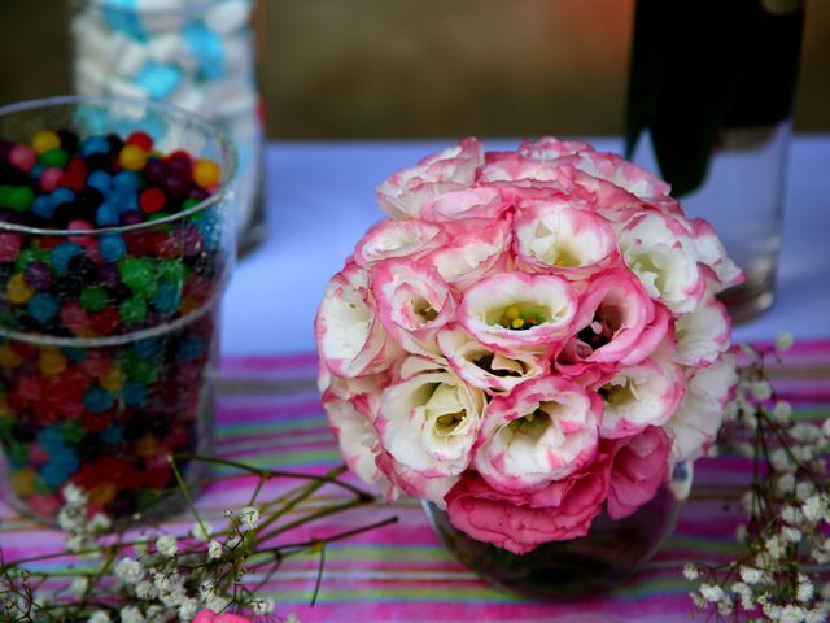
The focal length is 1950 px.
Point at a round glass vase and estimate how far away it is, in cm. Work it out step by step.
Position in the image: (573, 554)
Edge pixels: (470, 567), (672, 528)
Size in the image = √((672 − 470)² + (567 − 528)²) = 206 px
Real size ≈ 8.9 cm
Distance from the camera = focal length × real size / size in the image = 1950 × 8.9 / 206 = 84.2 cm
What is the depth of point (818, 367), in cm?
102.9
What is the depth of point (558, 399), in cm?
76.6
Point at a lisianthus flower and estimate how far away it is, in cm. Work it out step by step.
Position in the image: (528, 509)
Edge pixels: (449, 518), (603, 501)
Size in the image = √((603 − 449)² + (518 − 501)²) = 155 px
Real size ≈ 6.2 cm
Distance from the camera = focal length × real size / size in the image = 1950 × 6.2 / 155 = 78.0 cm
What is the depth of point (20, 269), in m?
0.859
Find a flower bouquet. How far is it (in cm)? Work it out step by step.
Position in the image: (525, 340)
Edge pixels: (323, 403), (739, 274)
Size in the image = √((739 − 323)² + (403 − 274)²) = 436 px
Real size ≈ 17.6 cm
Distance from the camera = focal length × real size / size in the image = 1950 × 17.6 / 436 = 78.7 cm
